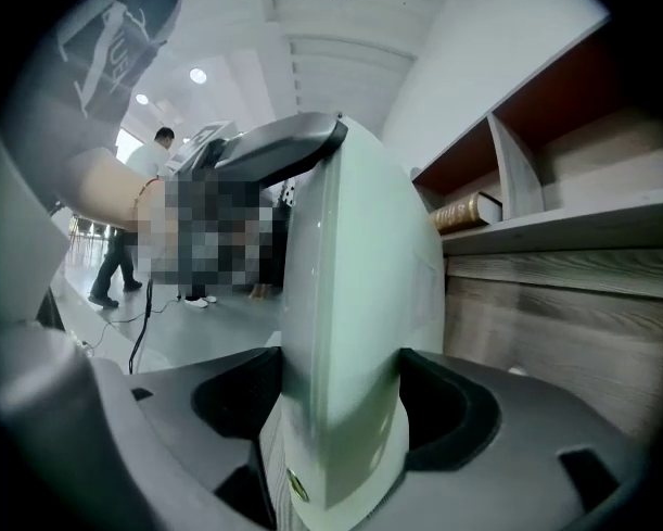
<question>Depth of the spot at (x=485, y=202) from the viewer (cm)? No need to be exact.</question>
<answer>approximately 17 cm</answer>
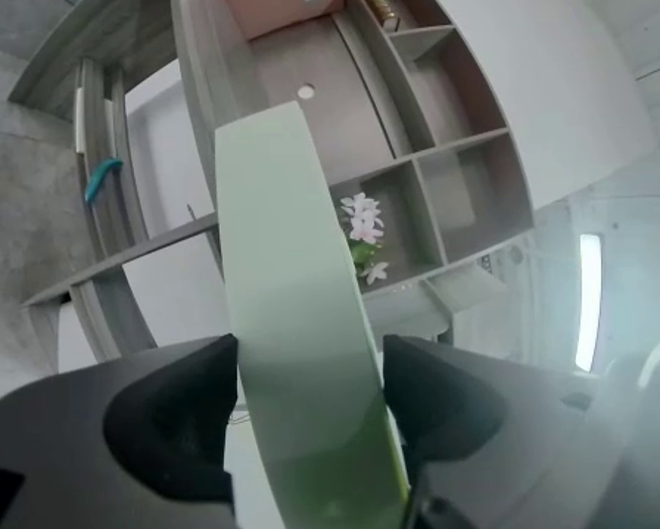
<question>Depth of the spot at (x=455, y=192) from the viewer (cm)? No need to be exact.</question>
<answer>approximately 57 cm</answer>
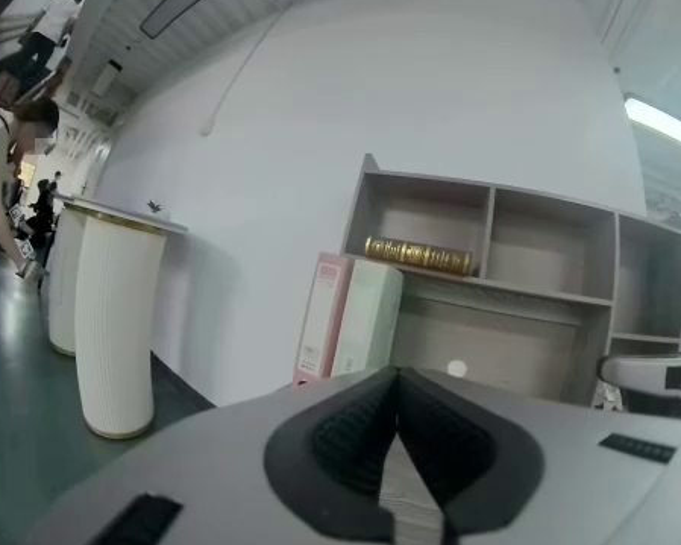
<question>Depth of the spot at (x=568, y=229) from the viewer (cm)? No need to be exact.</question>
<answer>approximately 41 cm</answer>
